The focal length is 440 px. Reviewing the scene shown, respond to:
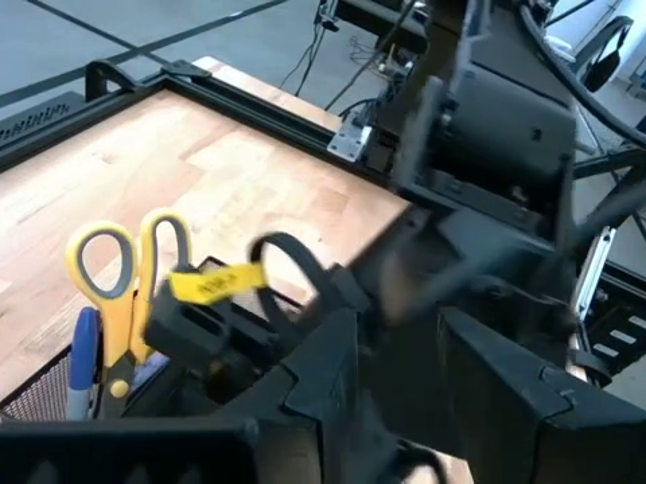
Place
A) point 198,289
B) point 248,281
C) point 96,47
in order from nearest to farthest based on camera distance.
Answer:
point 198,289 → point 248,281 → point 96,47

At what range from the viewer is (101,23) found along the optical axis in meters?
2.699

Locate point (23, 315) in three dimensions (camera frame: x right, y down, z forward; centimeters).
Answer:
(-24.6, 6.1, 37.4)

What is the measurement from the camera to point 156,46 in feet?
8.860

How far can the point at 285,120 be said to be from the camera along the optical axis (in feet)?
2.416

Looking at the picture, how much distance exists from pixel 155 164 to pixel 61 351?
0.913 feet

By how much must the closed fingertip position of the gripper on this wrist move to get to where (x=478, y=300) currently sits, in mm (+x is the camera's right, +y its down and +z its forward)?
(31, -2, 26)

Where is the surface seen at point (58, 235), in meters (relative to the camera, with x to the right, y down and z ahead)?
(-0.258, -0.006, 0.442)

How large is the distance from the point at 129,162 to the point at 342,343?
0.544 meters

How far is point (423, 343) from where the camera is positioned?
14.1 centimetres

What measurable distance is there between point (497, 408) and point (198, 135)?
0.640 metres

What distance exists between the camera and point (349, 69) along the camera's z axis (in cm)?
342.1

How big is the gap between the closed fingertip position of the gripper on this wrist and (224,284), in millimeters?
129

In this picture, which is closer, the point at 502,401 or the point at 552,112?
the point at 502,401

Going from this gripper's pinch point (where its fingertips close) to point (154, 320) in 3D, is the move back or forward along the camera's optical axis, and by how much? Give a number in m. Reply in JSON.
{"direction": "forward", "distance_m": 0.094}

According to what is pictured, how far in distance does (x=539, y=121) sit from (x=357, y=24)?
1.028 metres

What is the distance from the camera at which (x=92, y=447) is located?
0.037m

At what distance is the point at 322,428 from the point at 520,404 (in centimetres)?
2.9

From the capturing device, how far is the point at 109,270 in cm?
43.3

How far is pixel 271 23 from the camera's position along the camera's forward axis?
3.645m

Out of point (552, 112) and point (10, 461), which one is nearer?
point (10, 461)

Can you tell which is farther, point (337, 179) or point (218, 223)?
point (337, 179)

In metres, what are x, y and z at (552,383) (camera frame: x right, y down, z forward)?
(0.035, 0.022, 0.064)

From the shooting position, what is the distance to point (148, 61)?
8.448 ft

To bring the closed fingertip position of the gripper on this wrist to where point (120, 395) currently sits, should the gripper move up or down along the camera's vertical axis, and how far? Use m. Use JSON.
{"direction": "down", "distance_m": 0.077}

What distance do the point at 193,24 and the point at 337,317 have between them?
3524 mm

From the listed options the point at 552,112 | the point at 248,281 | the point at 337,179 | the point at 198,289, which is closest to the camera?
the point at 552,112
